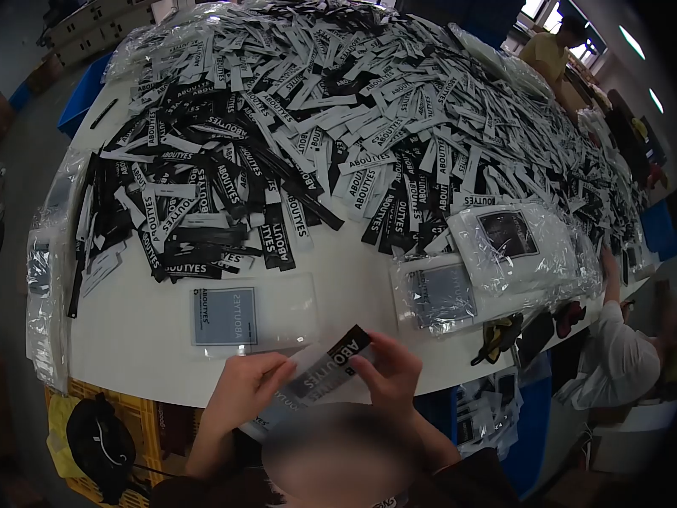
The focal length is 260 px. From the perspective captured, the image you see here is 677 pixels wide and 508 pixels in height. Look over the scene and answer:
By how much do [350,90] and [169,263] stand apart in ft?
1.579

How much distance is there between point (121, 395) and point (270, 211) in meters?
0.491

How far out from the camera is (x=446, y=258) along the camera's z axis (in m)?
0.382

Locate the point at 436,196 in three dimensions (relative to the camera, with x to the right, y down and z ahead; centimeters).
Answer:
(18.0, -10.4, 44.4)

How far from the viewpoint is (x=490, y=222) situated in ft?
1.182

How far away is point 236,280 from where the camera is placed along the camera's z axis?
0.370m

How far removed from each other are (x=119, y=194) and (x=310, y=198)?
14.69 inches

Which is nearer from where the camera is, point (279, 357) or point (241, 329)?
point (279, 357)

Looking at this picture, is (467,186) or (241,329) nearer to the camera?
(241,329)

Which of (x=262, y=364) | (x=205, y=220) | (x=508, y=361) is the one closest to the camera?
(x=262, y=364)

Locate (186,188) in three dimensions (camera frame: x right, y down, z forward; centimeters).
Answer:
(-24.8, -10.9, 36.5)

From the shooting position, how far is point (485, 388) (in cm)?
62.3

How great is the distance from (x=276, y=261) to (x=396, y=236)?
199 millimetres

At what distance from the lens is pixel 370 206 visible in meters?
0.443

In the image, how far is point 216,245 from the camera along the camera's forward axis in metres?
0.364

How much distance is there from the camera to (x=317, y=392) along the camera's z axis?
0.281m

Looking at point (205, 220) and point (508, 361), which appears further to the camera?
point (508, 361)

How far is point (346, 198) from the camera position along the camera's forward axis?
0.445m

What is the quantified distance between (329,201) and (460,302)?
270 millimetres

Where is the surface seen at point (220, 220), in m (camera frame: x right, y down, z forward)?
(-0.182, -0.053, 0.369)

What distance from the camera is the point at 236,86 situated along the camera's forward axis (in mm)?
406

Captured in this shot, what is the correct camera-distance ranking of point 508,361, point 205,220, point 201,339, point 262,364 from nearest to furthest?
point 262,364 < point 201,339 < point 205,220 < point 508,361

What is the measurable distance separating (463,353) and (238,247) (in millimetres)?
417
